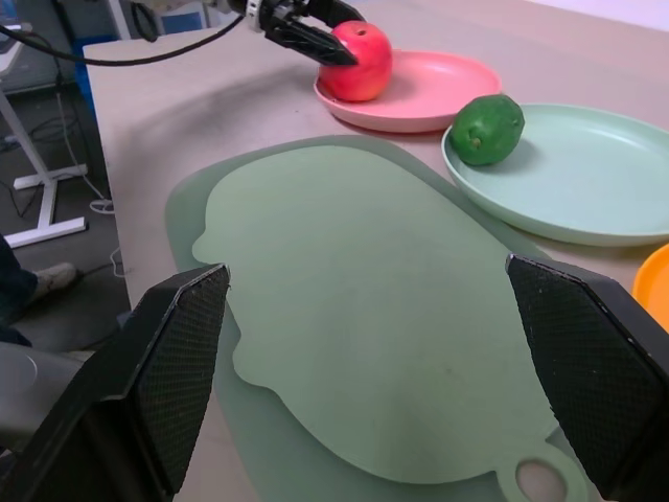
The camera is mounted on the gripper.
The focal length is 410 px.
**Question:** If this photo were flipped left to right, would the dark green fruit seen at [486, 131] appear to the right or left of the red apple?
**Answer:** left

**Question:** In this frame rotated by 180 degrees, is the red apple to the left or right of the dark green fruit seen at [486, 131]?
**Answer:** right

